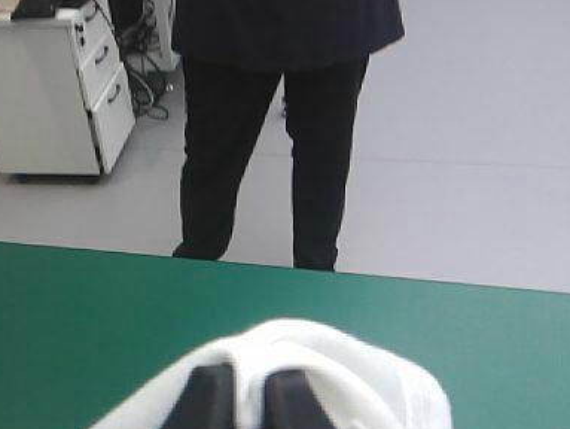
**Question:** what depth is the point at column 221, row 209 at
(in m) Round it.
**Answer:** 1.55m.

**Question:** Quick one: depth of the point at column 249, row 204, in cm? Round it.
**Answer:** 207cm.

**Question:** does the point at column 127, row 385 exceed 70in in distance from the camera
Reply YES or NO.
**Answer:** NO.

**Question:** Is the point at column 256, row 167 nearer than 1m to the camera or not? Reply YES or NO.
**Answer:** NO.

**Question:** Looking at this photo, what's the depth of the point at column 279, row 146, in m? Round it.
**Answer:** 2.33m.

